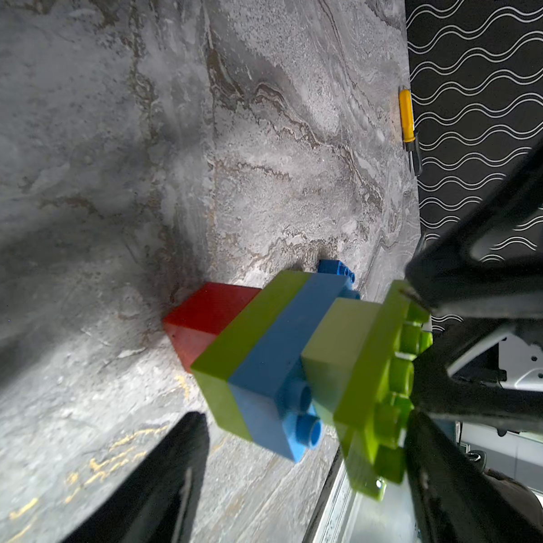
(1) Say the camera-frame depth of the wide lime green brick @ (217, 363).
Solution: In camera coordinates, the wide lime green brick @ (217, 363) has a depth of 10.9 centimeters.
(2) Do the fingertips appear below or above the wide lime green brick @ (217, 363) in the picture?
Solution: The fingertips appear below the wide lime green brick @ (217, 363) in the picture.
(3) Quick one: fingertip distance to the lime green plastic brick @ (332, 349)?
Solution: The distance separating the lime green plastic brick @ (332, 349) from the fingertips is 2.4 centimeters.
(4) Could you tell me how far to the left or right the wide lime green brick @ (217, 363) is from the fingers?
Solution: The sideways correction needed to align the end effector with the wide lime green brick @ (217, 363) is 3.2 centimeters left.
